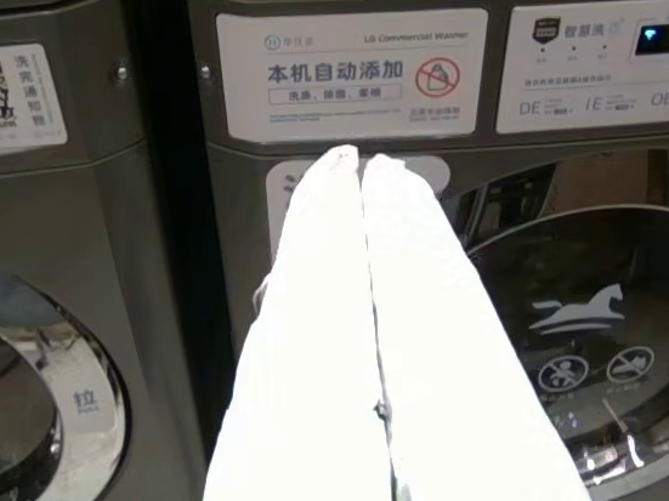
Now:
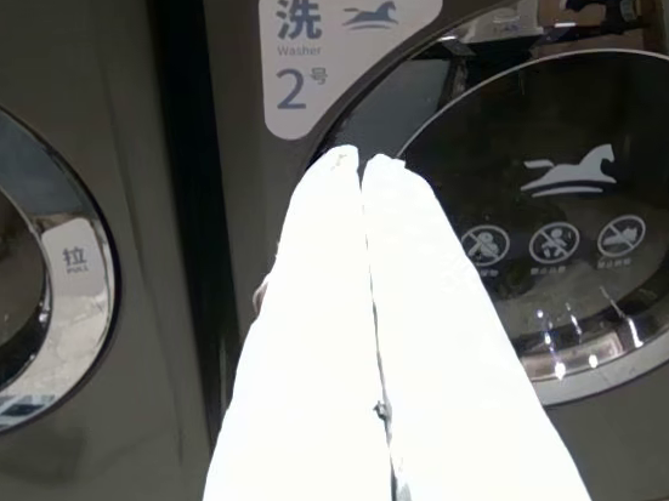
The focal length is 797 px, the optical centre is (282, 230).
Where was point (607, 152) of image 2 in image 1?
[616, 291]
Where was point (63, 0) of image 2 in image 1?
[70, 179]
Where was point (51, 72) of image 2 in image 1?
[59, 240]
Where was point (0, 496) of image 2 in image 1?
out of view
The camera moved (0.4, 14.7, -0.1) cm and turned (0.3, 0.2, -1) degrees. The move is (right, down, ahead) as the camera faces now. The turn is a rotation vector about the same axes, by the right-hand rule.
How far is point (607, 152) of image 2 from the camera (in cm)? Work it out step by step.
In image 1: (616, 291)
Lens distortion: small
Without the rotation = (616, 291) rotated by (-0.3, -0.2, 1) degrees = (612, 301)
Shift in y = 301 − 152 = 149 px
Pixels from centre = 301 − 230 = 71 px
Depth = (focal length × move down − pixels from centre × move ahead) / shift = (797 × 14.7 − 71 × (-0.1)) / 149 = (11715.9 − (-7.1)) / 149 = 11723 / 149 = 78.7 cm
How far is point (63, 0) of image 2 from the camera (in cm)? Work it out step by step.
In image 1: (70, 179)
Lens distortion: small
Without the rotation = (70, 179) rotated by (-0.3, -0.2, 1) degrees = (68, 179)
Shift in y = 179 − 0 = 179 px
Pixels from centre = 179 − 230 = -51 px
Depth = (focal length × move down − pixels from centre × move ahead) / shift = (797 × 14.7 − (-51) × (-0.1)) / 179 = (11715.9 − 5.1) / 179 = 11710.8 / 179 = 65.4 cm
